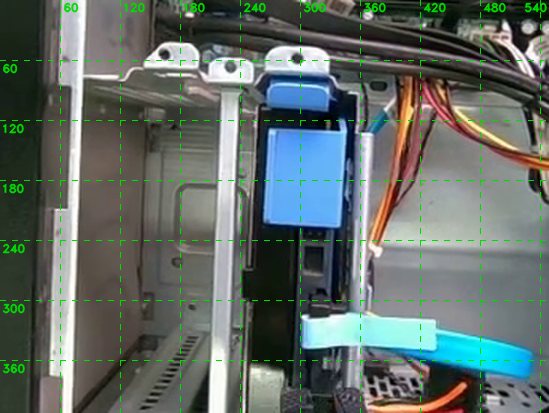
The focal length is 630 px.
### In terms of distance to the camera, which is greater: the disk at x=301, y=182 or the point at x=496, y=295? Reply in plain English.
I think the point at x=496, y=295.

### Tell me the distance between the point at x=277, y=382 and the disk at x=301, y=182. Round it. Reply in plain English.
roughly 6 centimetres

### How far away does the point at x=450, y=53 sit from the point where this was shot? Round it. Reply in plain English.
24 centimetres.

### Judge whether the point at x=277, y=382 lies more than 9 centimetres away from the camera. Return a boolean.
true

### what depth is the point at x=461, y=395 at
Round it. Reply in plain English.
18 centimetres.

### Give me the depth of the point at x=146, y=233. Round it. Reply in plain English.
Roughly 33 centimetres.

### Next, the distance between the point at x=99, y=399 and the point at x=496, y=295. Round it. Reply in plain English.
My estimate is 20 centimetres.

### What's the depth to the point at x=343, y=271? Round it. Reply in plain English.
It's roughly 18 centimetres from the lens.

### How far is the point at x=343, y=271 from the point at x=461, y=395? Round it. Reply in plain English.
5 centimetres

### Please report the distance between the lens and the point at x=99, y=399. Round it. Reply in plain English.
Its depth is about 25 centimetres.

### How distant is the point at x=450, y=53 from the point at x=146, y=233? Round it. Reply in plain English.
It comes to 18 centimetres.

